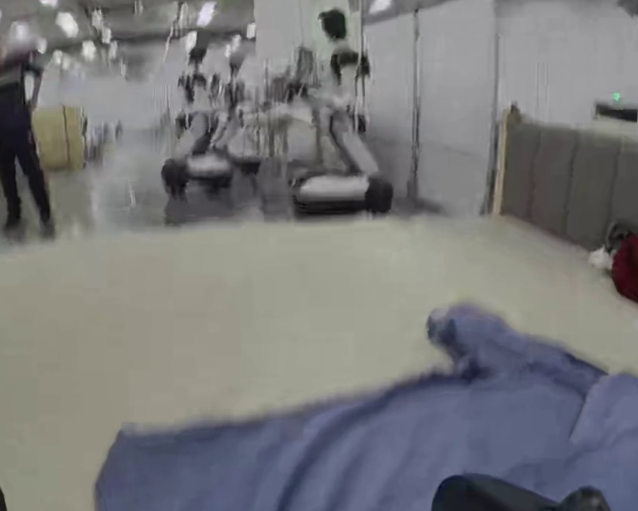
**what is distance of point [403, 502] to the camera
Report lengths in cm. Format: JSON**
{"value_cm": 30.6}

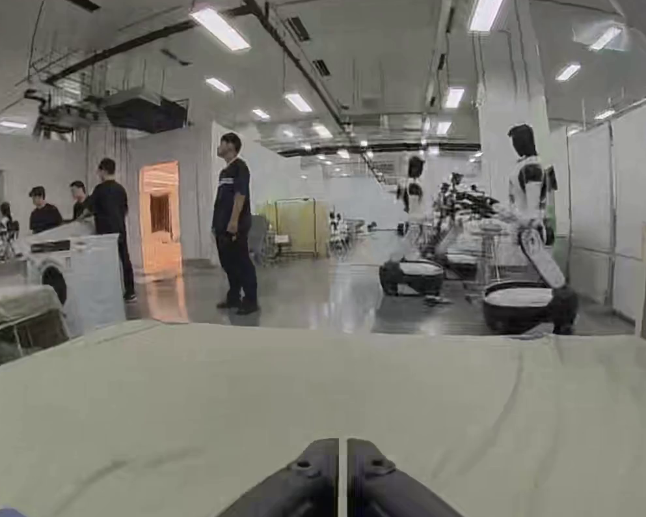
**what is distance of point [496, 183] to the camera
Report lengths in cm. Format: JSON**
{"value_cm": 559.0}

